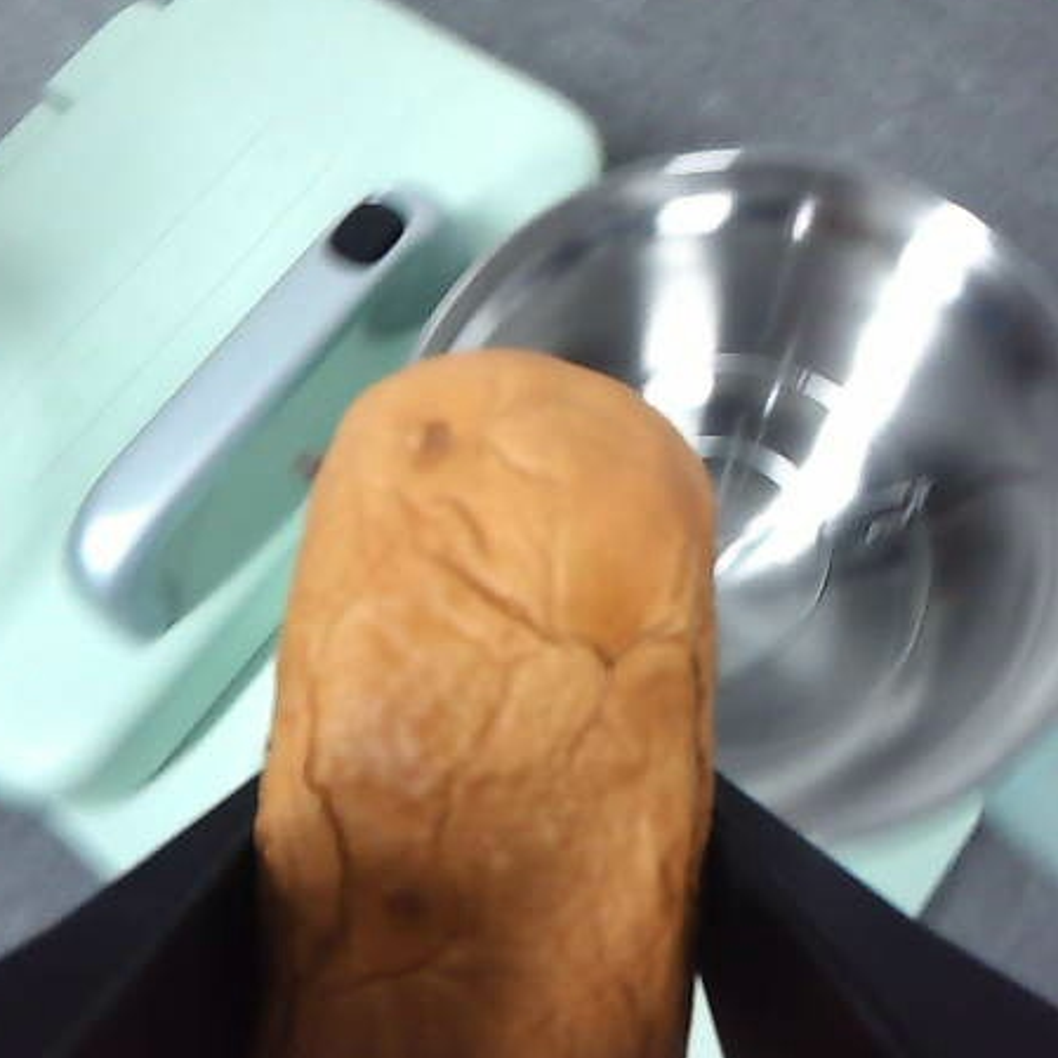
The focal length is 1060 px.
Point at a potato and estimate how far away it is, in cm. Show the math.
Position in the image: (493, 738)
Endpoints: (271, 727), (711, 747)
Size in the image = sqrt((711 - 271)^2 + (747 - 727)^2) = 440 px
Real size: about 4.4 cm
Depth = focal length * real size / size in the image = 1060 * 4.4 / 440 = 10.6 cm
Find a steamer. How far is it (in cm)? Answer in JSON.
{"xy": [858, 479], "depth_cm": 26.0}
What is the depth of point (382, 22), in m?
0.35
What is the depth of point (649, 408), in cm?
11.6
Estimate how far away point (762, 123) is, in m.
0.43
